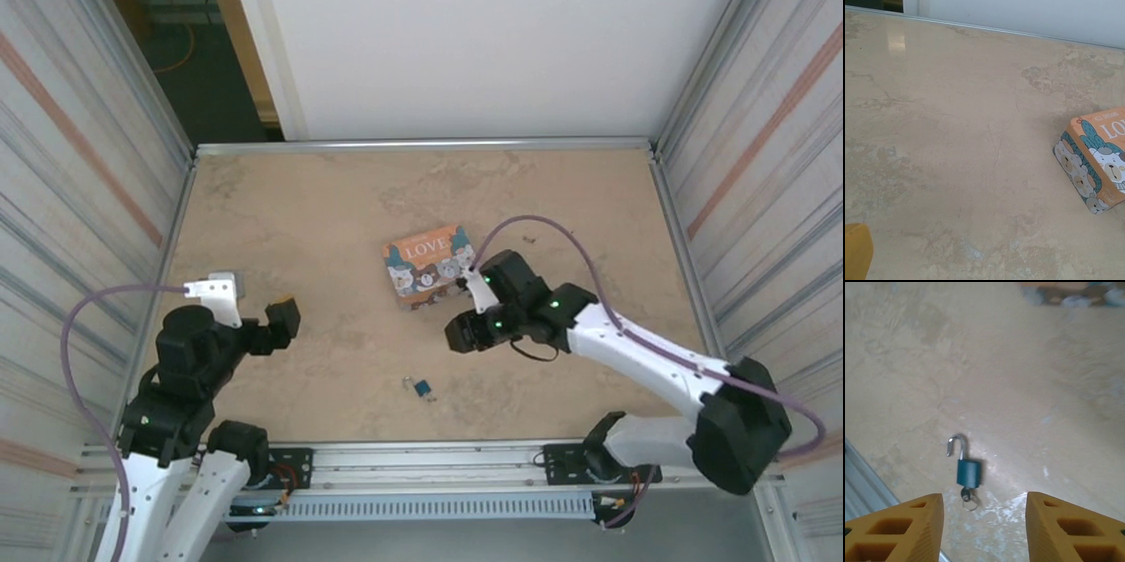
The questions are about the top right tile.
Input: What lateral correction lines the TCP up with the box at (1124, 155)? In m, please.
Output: right by 0.177
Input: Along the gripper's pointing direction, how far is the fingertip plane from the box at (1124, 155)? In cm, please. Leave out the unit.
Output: 24.3
